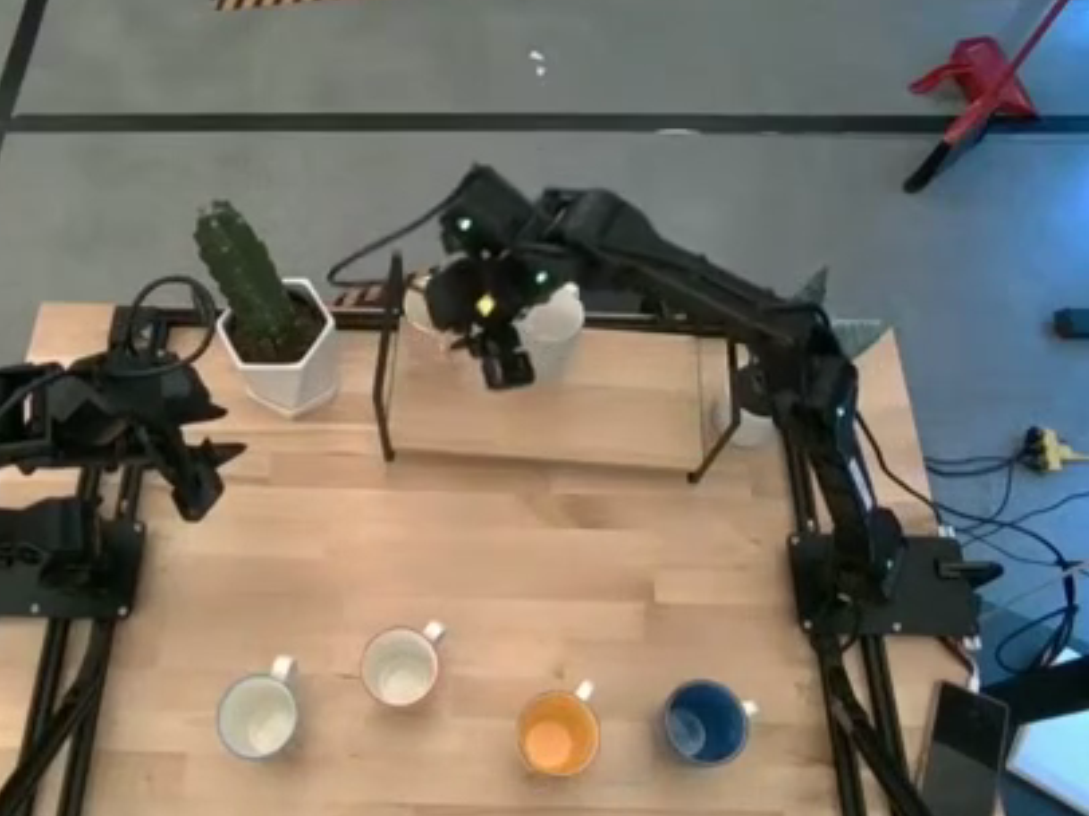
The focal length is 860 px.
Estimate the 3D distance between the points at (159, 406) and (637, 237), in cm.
44.4
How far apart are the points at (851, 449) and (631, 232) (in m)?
0.311
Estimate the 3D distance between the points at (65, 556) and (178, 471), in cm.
20.8
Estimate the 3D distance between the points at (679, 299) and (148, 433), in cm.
48.2
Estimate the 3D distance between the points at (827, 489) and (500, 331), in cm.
36.5
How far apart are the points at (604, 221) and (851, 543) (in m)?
0.455
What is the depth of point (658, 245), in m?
0.726
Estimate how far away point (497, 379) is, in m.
0.854
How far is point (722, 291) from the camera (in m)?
0.717
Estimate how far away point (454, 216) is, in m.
0.768
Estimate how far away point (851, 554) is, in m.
0.913
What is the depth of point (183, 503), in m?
0.792
